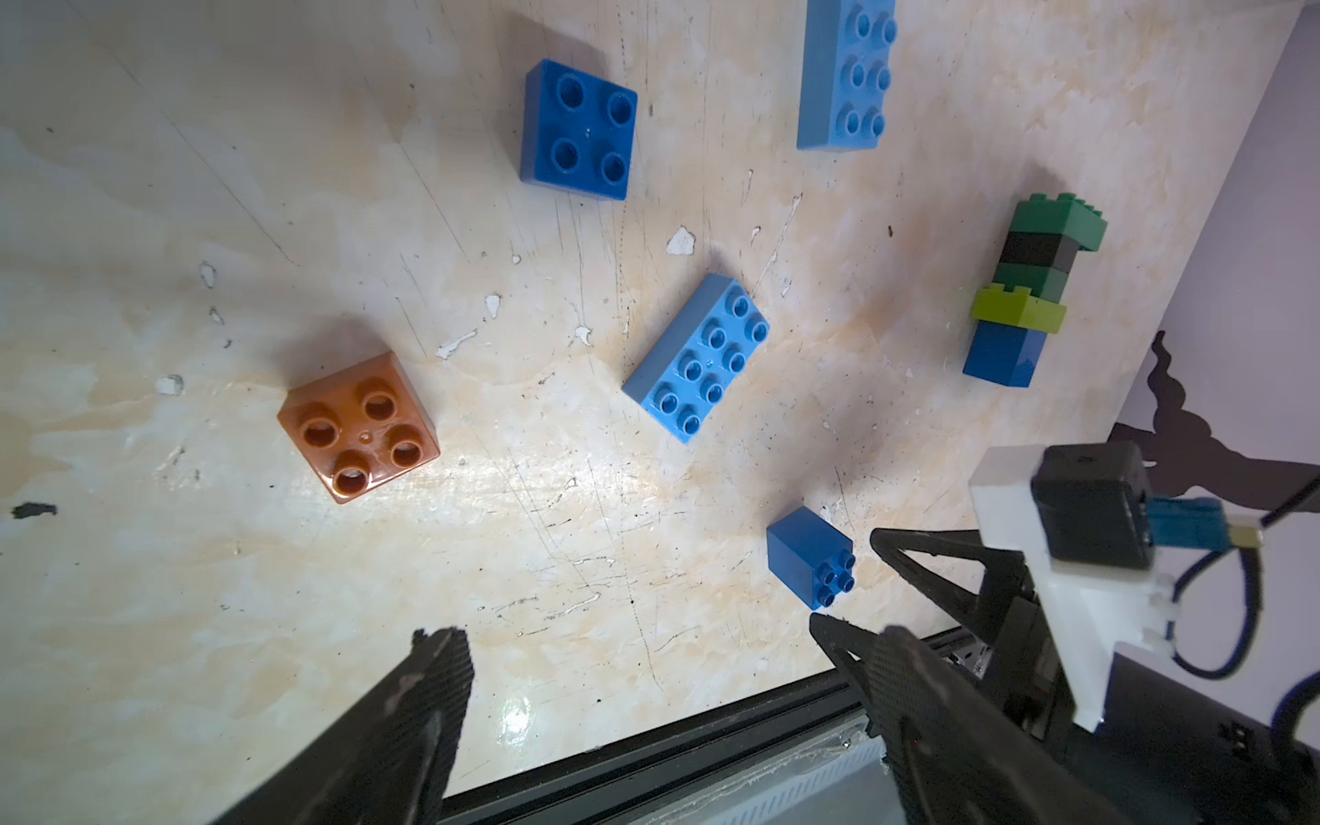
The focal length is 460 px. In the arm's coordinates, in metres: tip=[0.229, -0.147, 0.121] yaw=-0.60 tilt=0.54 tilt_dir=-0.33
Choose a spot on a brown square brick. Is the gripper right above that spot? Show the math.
Brown square brick: at (358, 428)
Where the gripper would land: (526, 448)
Error right in the image ≈ -0.052 m
Error up in the image ≈ 0.026 m
Image right, in the arm's axes = (cos(yaw), sin(yaw)) = (cos(-0.60), sin(-0.60)) = (0.825, -0.565)
Image up, in the arm's axes = (-sin(yaw), cos(yaw)) = (0.565, 0.825)
Move = error right × image right + error up × image up = -0.052 × (0.825, -0.565) + 0.026 × (0.565, 0.825) = (-0.028, 0.051) m
Goal = tip + move = (0.229, -0.147) + (-0.028, 0.051) = (0.201, -0.096) m
Distance to move = √((-0.028)² + 0.051²) = 0.058 m
Lined up (within 0.02 m)? 0.058 ≥ 0.02, so no
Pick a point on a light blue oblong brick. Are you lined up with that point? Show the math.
Light blue oblong brick: at (696, 358)
Where the gripper would land: (526, 448)
Error right in the image ≈ 0.069 m
Error up in the image ≈ 0.030 m
Image right, in the arm's axes = (cos(yaw), sin(yaw)) = (cos(-0.60), sin(-0.60)) = (0.825, -0.565)
Image up, in the arm's axes = (-sin(yaw), cos(yaw)) = (0.565, 0.825)
Move = error right × image right + error up × image up = 0.069 × (0.825, -0.565) + 0.030 × (0.565, 0.825) = (0.074, -0.014) m
Goal = tip + move = (0.229, -0.147) + (0.074, -0.014) = (0.303, -0.161) m
Distance to move = √(0.074² + (-0.014)²) = 0.075 m
Lined up (within 0.02 m)? 0.075 ≥ 0.02, so no
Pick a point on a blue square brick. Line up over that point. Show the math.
Blue square brick: at (578, 129)
Where the gripper would land: (526, 448)
Error right in the image ≈ 0.021 m
Error up in the image ≈ 0.105 m
Image right, in the arm's axes = (cos(yaw), sin(yaw)) = (cos(-0.60), sin(-0.60)) = (0.825, -0.565)
Image up, in the arm's axes = (-sin(yaw), cos(yaw)) = (0.565, 0.825)
Move = error right × image right + error up × image up = 0.021 × (0.825, -0.565) + 0.105 × (0.565, 0.825) = (0.077, 0.075) m
Goal = tip + move = (0.229, -0.147) + (0.077, 0.075) = (0.306, -0.072) m
Distance to move = √(0.077² + 0.075²) = 0.107 m
Lined up before moving (within 0.02 m)? 0.107 ≥ 0.02, so no
